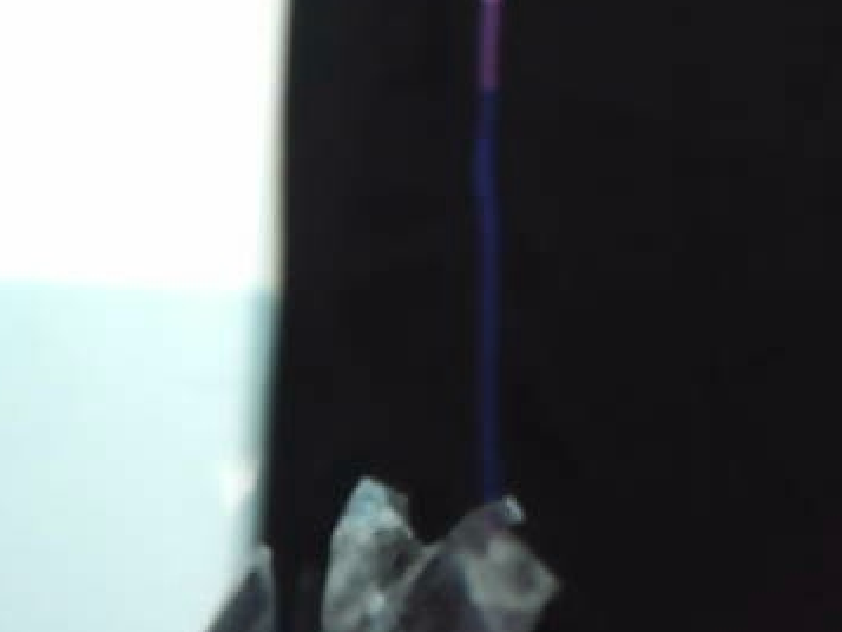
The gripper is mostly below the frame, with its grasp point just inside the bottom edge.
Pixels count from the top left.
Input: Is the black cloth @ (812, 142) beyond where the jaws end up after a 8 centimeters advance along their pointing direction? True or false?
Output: True
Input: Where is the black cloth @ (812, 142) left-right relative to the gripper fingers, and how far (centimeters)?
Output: Right 10.4 centimeters
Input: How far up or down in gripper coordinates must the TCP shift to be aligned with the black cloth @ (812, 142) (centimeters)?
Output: Down 3.2 centimeters
